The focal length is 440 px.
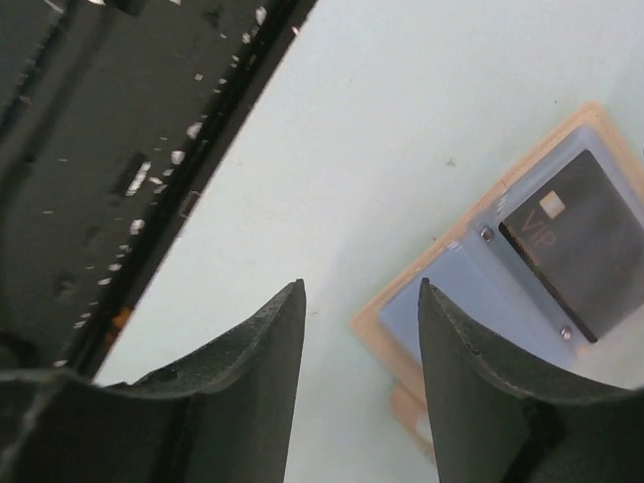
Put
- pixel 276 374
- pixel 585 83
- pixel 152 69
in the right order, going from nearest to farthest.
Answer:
pixel 276 374, pixel 152 69, pixel 585 83

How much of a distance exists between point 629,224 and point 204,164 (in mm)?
198

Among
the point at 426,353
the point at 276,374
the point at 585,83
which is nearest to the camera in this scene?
the point at 276,374

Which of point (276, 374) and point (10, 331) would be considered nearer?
point (276, 374)

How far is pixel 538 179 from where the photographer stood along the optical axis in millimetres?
187

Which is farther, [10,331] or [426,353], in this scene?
[10,331]

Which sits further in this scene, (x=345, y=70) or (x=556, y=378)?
(x=345, y=70)

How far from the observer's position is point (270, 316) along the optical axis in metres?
0.109

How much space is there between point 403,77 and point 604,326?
0.518 feet

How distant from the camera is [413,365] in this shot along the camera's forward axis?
20.5 centimetres

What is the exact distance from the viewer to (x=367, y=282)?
203 mm

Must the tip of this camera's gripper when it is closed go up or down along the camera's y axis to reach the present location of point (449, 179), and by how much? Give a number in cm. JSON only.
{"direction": "up", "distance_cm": 4.6}

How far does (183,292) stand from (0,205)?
0.075 m

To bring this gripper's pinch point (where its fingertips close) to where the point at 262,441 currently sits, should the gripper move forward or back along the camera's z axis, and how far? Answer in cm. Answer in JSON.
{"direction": "back", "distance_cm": 6.1}

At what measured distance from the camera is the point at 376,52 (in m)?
0.187

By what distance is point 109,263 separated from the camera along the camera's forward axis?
18.8cm

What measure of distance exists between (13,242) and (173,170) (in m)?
0.067

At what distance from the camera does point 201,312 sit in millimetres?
198

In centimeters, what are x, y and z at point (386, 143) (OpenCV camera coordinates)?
(3.0, -4.4, 19.4)

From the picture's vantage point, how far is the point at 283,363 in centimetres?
10.8

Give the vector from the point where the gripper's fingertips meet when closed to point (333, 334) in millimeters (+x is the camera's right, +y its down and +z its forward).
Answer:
(-8, 27, 57)

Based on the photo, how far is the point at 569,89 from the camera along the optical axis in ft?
0.650

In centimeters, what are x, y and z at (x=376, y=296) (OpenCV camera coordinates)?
(2.6, 2.6, 20.2)

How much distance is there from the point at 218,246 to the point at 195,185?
0.090 feet

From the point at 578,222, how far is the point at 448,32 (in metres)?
0.106

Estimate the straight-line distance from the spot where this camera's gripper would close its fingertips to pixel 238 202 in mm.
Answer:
73

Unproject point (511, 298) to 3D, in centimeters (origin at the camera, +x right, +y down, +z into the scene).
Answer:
(9.2, 2.7, 20.1)
